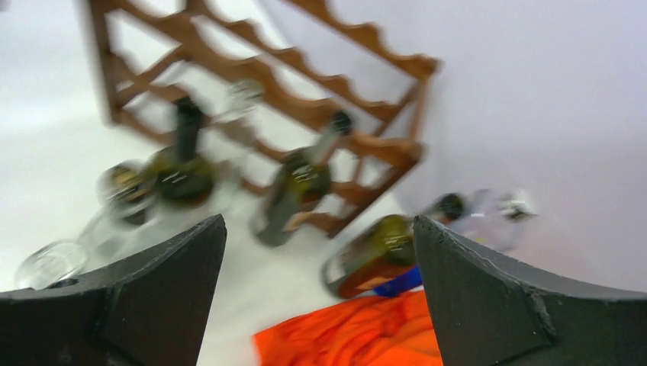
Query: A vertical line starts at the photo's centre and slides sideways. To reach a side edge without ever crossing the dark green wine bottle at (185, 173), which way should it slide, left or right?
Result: Right.
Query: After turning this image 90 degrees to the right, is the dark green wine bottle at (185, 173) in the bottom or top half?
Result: Top.
